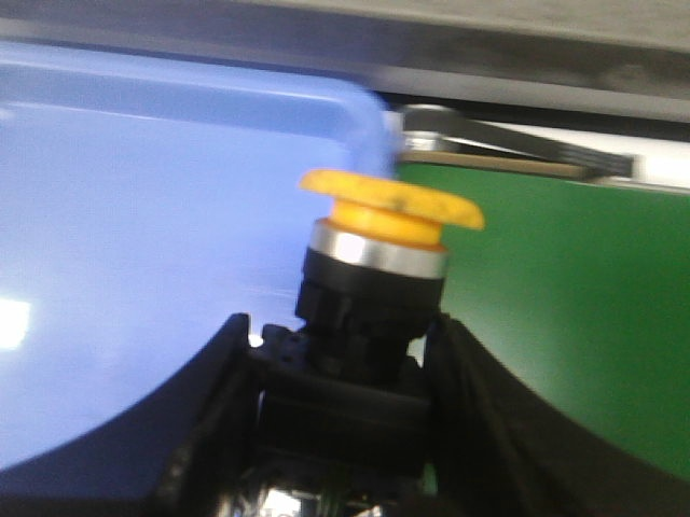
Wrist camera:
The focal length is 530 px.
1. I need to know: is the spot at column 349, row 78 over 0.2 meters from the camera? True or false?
true
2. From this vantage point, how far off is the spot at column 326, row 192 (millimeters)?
I'd estimate 113 millimeters.
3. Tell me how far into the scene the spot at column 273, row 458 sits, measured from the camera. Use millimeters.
It's about 105 millimeters away.
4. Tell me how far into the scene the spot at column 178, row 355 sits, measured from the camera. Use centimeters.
That's 27.8 centimeters.
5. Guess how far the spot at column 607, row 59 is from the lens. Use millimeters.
Looks like 221 millimeters.
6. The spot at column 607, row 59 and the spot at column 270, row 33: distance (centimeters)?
Roughly 14.3 centimeters.
